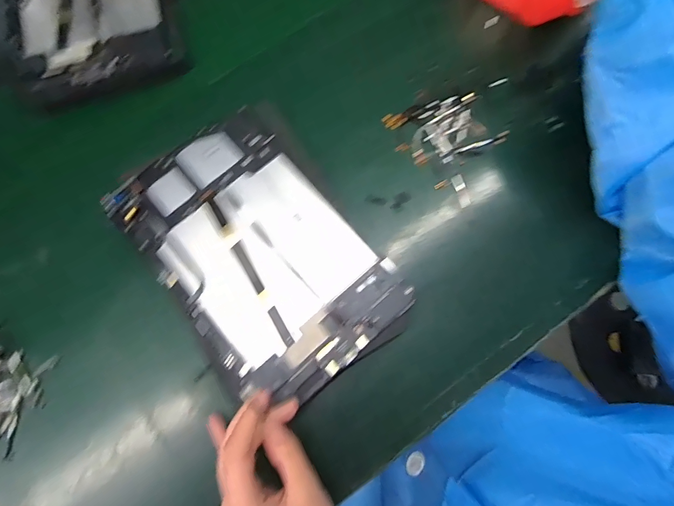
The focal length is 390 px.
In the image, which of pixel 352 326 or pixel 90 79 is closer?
pixel 352 326

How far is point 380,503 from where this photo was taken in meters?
0.373

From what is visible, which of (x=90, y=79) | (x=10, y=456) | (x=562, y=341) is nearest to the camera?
(x=10, y=456)

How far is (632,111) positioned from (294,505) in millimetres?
372

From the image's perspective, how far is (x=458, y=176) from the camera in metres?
0.375

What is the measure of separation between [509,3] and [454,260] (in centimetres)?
27.5

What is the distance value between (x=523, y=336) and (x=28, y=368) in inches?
16.75

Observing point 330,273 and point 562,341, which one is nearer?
point 330,273

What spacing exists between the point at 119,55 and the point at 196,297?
9.94 inches

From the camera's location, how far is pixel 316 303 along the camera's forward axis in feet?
1.059

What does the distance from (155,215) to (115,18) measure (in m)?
0.217

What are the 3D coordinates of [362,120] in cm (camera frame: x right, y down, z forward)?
(2.5, -13.4, 39.3)

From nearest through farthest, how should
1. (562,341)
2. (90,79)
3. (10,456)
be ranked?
(10,456), (90,79), (562,341)

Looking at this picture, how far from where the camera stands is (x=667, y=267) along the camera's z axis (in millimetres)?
315

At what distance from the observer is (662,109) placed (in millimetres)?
284

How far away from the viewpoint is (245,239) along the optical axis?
332 millimetres

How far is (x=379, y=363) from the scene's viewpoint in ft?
1.179

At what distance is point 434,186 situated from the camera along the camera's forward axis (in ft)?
1.227

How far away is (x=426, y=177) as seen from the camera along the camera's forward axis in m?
0.377

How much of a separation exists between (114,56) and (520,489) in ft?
1.684

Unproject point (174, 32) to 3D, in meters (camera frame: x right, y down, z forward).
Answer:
(-0.165, -0.223, 0.393)

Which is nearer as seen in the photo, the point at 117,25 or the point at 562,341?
the point at 117,25

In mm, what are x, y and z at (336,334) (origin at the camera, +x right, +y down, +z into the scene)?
(-1, 66, 315)
